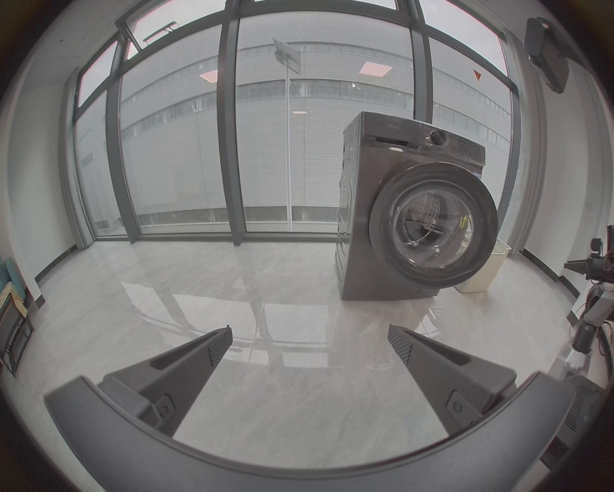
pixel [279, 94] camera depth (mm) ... 939
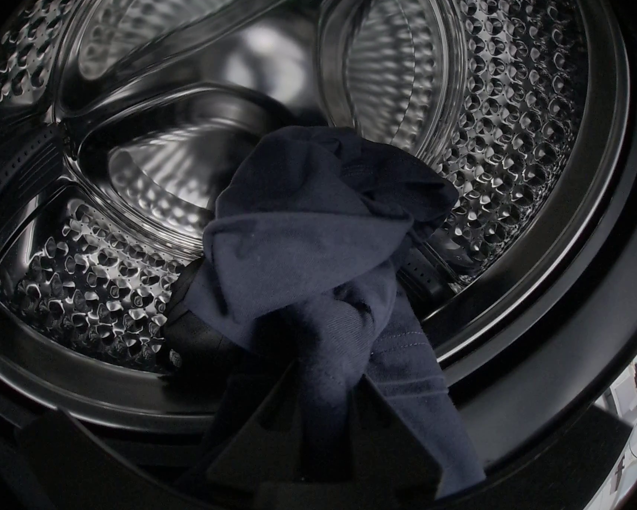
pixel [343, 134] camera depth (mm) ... 95
